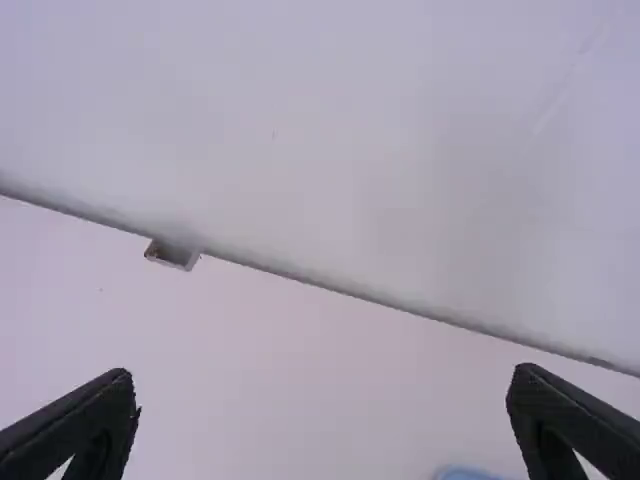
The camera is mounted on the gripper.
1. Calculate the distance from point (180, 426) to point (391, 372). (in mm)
They're about 233 mm apart.
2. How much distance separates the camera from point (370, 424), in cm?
41.5 cm from the camera.
